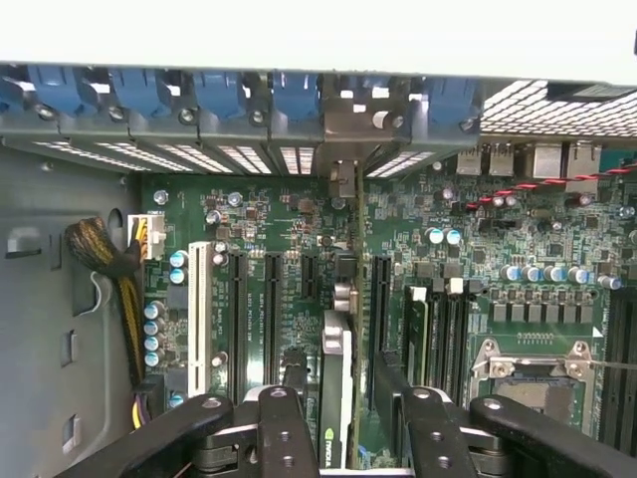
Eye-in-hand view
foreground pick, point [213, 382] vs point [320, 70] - point [320, 70]
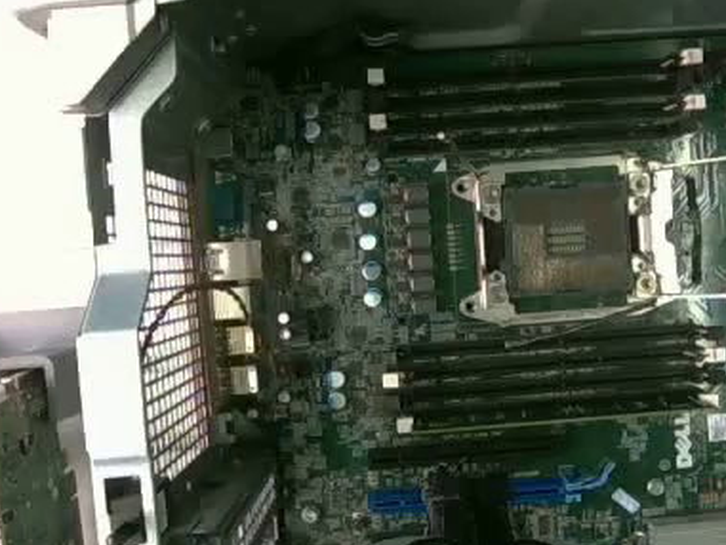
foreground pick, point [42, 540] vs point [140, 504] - point [140, 504]
